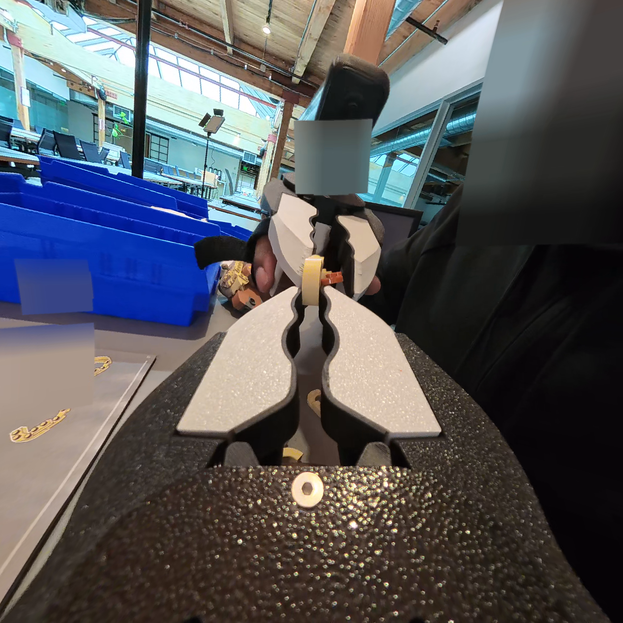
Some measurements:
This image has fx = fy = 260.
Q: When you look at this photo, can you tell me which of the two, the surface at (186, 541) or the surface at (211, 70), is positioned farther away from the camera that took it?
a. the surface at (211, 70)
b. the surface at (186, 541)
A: a.
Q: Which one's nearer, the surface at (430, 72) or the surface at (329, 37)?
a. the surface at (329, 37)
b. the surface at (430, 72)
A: b.
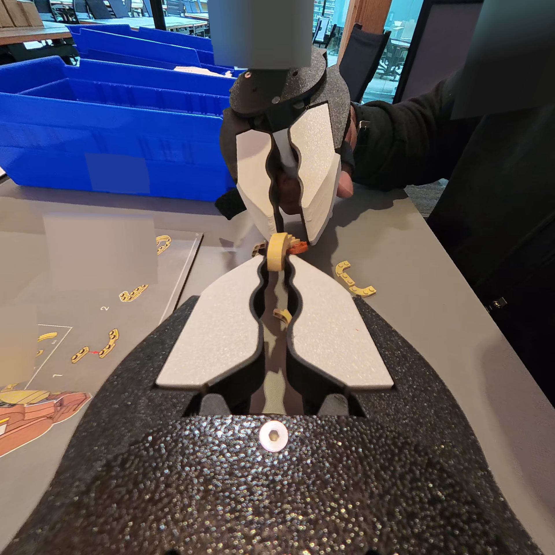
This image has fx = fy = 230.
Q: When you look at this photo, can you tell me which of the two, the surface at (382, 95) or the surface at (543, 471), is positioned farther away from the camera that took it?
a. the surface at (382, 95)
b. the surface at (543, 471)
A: a.
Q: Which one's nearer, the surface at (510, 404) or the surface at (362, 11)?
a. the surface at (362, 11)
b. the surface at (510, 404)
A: b.
